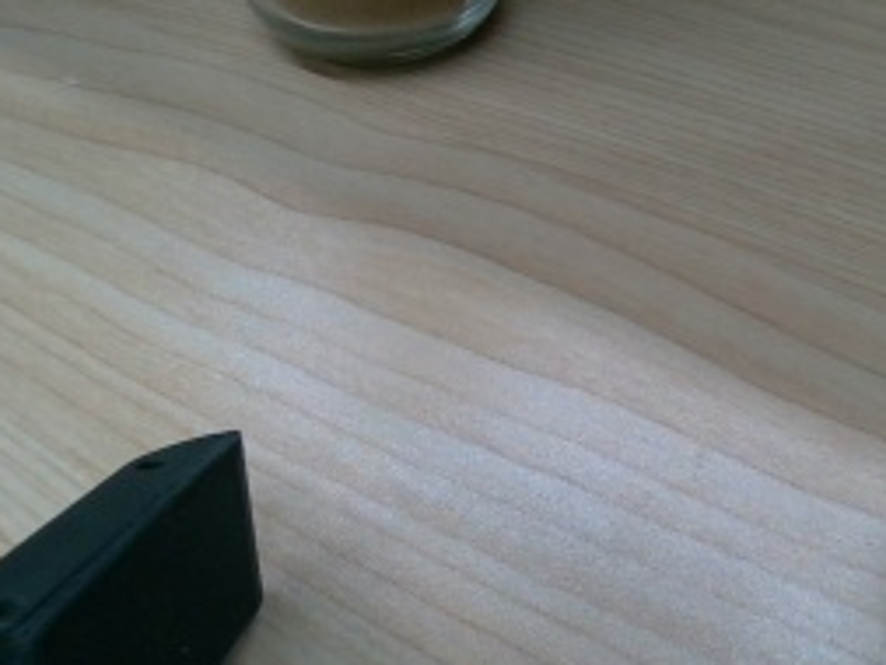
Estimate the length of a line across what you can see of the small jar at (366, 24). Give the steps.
True span ≈ 4.2 cm
Edges: (267, 24), (478, 24)
Span in the image = 478 - 267 = 211 px
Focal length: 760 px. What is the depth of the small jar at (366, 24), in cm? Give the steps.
Depth = focal length * true span / span in the image = 760 * 4.2 / 211 = 15.1 cm
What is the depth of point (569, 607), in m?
0.090
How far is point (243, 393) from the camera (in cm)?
10.7
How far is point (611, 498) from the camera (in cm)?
9.8
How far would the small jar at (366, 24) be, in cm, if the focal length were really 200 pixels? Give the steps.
Depth = focal length * true span / span in the image = 200 * 4.2 / 211 = 4.0 cm
